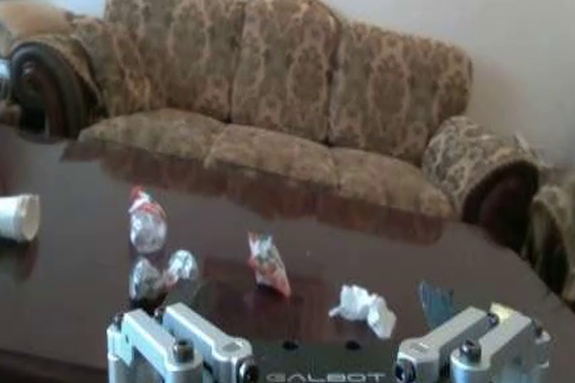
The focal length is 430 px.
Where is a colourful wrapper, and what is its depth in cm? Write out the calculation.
Position in the image: (269, 262)
Opposite edges: (253, 271), (282, 260)
Apparent size = √((282 − 253)² + (271 − 260)²) = 31 px
Actual size ≈ 6.3 cm
Distance from the camera = focal length × actual size ÷ apparent size = 430 × 6.3 ÷ 31 = 87.4 cm
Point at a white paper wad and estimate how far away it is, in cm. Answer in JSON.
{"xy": [363, 307], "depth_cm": 84.6}
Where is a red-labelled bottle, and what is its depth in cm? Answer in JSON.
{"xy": [148, 220], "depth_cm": 92.4}
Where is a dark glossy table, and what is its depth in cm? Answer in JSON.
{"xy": [11, 283], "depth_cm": 74.0}
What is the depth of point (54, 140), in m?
1.43
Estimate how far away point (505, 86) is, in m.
2.76
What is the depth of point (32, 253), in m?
0.84
